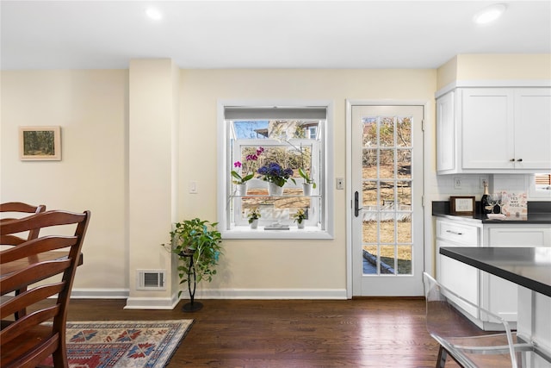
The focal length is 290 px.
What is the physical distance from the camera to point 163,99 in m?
2.80

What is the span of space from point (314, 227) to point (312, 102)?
1.37 m

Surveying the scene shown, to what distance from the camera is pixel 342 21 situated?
2.19m

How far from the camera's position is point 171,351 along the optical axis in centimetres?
203

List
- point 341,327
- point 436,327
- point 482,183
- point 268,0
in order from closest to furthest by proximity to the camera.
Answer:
point 436,327 < point 268,0 < point 341,327 < point 482,183

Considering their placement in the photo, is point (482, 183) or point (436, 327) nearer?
point (436, 327)

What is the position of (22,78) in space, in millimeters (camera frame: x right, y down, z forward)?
(-2731, -1135, 3082)

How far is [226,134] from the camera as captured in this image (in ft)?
10.6

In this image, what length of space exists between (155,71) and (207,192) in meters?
1.30

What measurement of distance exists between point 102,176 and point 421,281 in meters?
3.59

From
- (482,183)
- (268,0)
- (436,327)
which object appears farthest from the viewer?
(482,183)

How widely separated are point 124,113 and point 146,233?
1331 mm

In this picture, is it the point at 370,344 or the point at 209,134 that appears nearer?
the point at 370,344

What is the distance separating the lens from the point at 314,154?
129 inches

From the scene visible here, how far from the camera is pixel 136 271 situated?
9.21ft

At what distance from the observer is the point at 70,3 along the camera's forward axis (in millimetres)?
2014

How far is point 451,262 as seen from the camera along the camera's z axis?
2695 mm

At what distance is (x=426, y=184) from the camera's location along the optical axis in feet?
9.85

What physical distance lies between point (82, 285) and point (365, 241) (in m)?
3.06

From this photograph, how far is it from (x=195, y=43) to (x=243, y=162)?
1.29 m

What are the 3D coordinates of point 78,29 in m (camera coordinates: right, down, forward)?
(-1.61, -1.26, 2.33)

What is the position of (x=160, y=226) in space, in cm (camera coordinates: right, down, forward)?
(-113, 42, 281)
